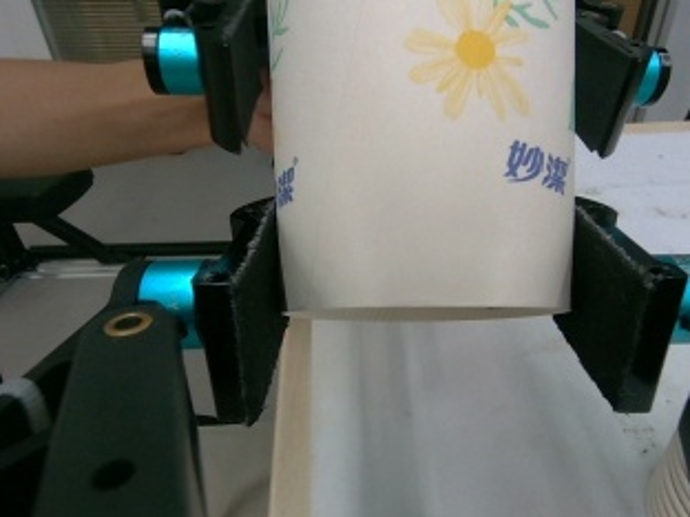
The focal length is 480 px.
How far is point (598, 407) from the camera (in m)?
0.23
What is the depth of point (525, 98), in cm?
8.1
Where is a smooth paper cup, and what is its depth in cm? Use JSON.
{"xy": [423, 76], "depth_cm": 7.7}
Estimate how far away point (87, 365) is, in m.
0.06
